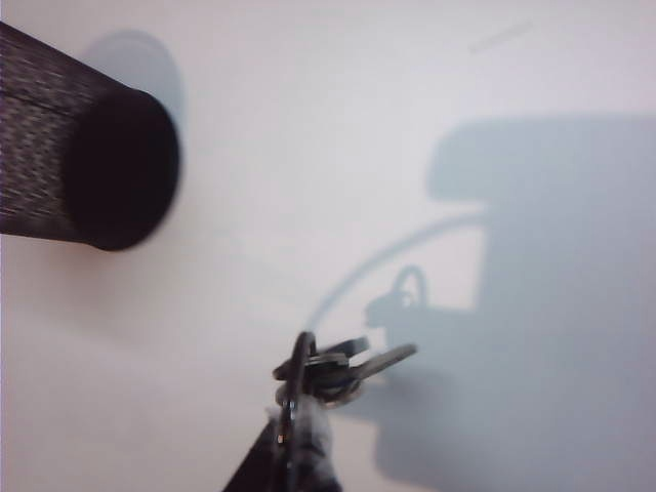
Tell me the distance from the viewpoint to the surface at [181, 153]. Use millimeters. I'd estimate 232 millimeters.
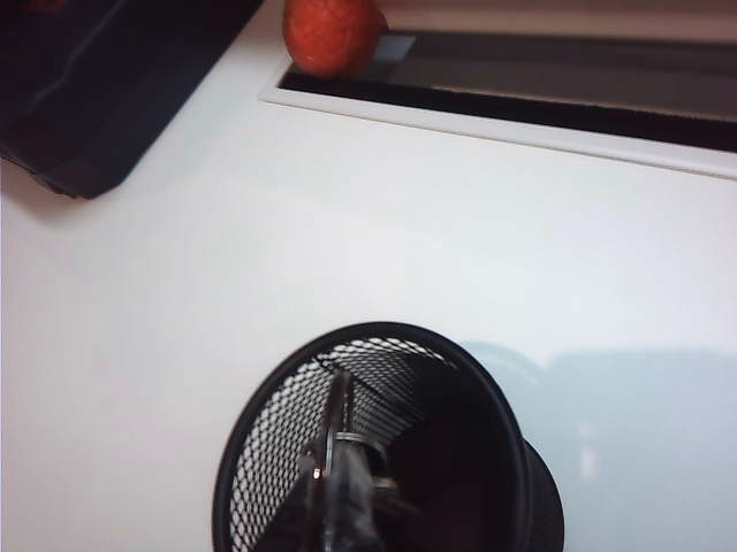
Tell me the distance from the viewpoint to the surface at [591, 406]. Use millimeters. I'd estimate 215 millimeters.
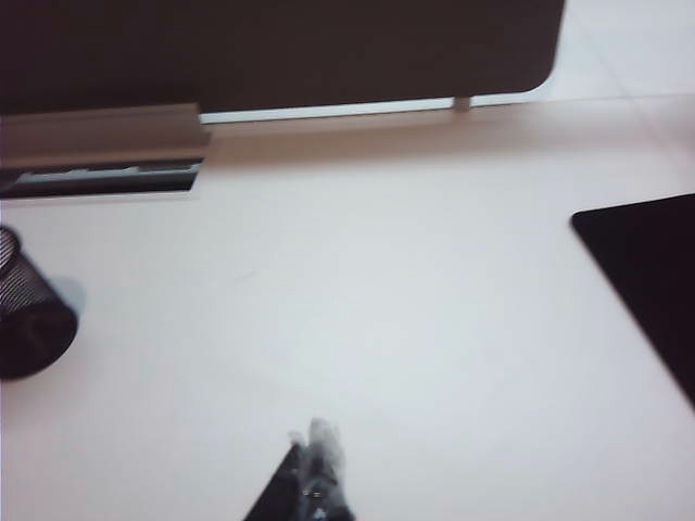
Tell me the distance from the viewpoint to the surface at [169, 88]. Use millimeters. I'd estimate 607 millimeters.
